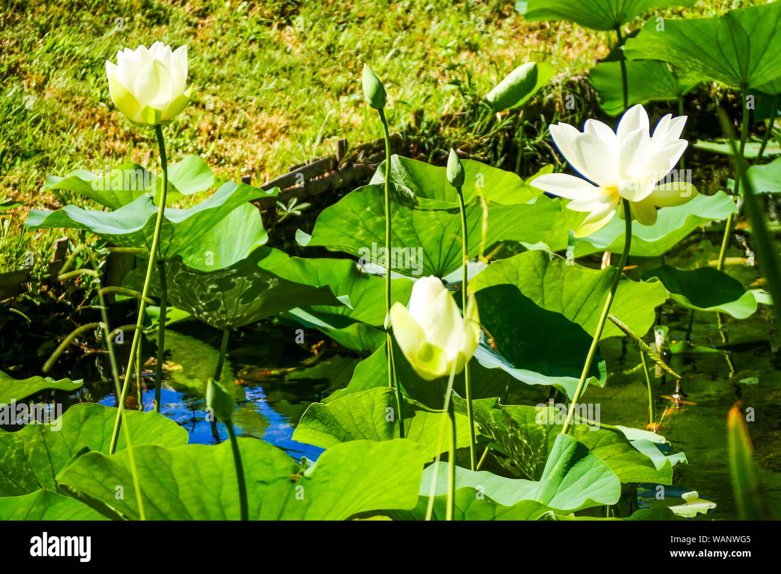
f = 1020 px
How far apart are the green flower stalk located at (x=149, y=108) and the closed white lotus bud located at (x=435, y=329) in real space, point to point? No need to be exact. approximately 0.8 meters
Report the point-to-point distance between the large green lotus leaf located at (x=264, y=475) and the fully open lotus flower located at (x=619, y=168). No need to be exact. approximately 0.7 meters
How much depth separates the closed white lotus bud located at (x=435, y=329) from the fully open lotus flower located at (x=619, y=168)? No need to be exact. approximately 0.3 meters
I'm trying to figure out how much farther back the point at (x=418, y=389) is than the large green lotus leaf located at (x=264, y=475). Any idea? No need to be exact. approximately 0.7 meters
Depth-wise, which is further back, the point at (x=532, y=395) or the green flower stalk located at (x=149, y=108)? the point at (x=532, y=395)
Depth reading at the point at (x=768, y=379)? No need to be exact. approximately 2.4 meters
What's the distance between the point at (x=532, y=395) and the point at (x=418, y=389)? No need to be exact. approximately 0.5 meters
